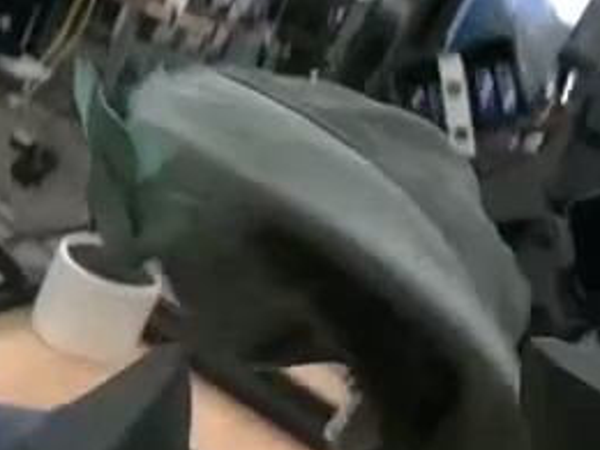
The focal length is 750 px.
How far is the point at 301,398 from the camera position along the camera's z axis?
28.28 inches

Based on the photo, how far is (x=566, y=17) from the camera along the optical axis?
1278mm

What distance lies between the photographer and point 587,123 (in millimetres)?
346

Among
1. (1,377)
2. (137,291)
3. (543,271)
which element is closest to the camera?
(543,271)

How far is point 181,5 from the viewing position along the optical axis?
5025mm

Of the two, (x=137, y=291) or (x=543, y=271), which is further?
(x=137, y=291)

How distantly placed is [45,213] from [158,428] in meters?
2.79

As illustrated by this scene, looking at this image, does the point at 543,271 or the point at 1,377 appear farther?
the point at 1,377

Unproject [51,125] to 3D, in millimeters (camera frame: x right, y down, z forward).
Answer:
(-894, -357, 2672)

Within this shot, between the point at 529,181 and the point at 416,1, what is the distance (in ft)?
2.71

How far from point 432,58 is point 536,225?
8.9 cm

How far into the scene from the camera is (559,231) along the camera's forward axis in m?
0.29

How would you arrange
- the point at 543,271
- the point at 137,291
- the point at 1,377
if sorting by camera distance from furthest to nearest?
the point at 137,291 > the point at 1,377 > the point at 543,271

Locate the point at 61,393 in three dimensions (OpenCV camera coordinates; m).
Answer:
(-0.184, 0.130, 0.569)

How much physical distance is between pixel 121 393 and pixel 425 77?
0.885 feet

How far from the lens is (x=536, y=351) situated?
4.00 inches

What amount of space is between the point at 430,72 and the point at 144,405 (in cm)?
26.9

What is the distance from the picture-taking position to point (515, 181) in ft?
0.93

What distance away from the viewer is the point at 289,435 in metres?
0.68

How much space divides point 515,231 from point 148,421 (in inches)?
8.71

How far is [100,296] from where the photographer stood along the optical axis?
0.61 metres

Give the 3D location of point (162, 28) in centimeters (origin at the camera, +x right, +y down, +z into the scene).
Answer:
(-92.9, -132.3, 504.0)
